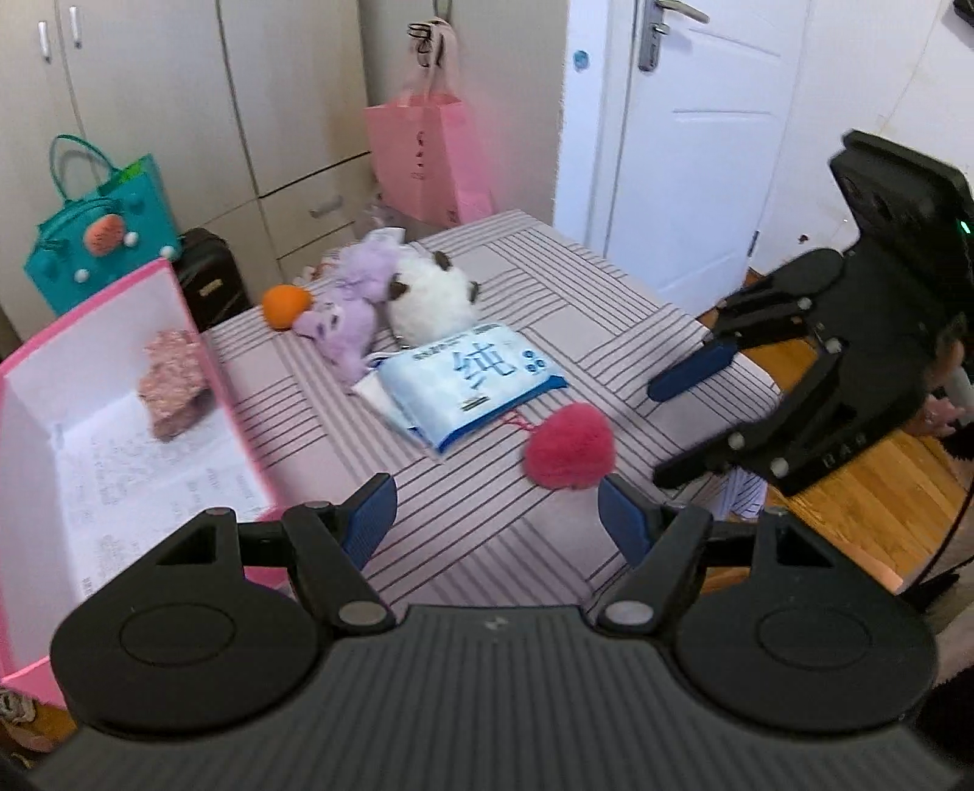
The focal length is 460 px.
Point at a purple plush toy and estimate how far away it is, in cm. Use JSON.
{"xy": [343, 319], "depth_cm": 34.6}
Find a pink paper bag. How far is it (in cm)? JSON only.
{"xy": [427, 157], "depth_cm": 82.4}
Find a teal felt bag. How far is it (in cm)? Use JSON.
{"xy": [116, 229], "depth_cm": 56.3}
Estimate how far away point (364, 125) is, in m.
1.046
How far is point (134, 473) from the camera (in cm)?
28.1
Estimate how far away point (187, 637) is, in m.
0.043
